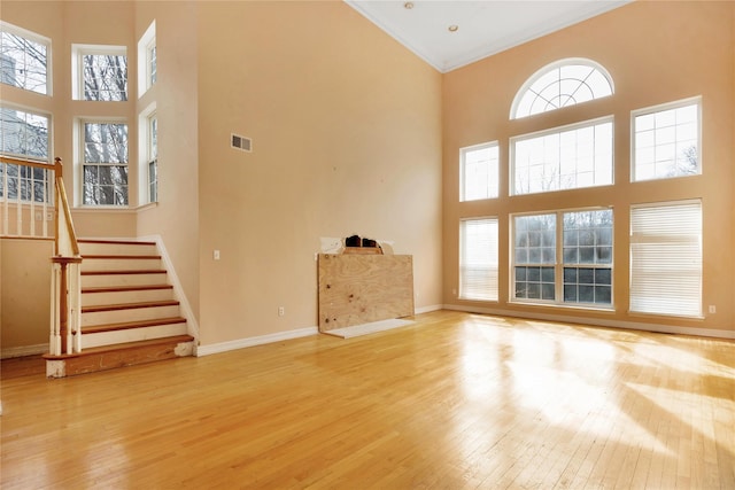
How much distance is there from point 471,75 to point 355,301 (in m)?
5.37

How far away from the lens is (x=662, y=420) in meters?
2.30

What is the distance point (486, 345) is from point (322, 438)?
2840 millimetres

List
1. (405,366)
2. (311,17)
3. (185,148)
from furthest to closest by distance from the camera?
1. (311,17)
2. (185,148)
3. (405,366)

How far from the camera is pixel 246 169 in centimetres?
433

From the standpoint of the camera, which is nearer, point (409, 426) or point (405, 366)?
point (409, 426)

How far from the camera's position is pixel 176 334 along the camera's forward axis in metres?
4.03

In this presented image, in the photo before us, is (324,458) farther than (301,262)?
No

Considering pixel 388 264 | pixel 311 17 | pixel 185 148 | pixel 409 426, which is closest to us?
pixel 409 426

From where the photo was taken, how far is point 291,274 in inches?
188

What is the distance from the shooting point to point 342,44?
18.1 ft

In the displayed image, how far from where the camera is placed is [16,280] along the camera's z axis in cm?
402

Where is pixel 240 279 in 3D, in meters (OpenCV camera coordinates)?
(-1.58, 0.43, 4.24)

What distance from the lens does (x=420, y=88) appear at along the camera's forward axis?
7.04m

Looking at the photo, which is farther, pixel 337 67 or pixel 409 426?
pixel 337 67

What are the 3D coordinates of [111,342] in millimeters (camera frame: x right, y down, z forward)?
(-2703, 1032, 3598)

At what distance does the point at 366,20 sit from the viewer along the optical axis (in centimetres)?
594

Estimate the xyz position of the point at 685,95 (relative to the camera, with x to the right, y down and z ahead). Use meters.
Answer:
(4.67, -2.20, 5.00)

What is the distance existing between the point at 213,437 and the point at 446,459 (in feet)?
4.58

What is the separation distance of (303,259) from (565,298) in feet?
15.1

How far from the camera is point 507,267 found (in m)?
6.61

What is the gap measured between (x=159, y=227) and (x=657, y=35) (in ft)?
26.3

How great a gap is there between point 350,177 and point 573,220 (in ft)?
13.1
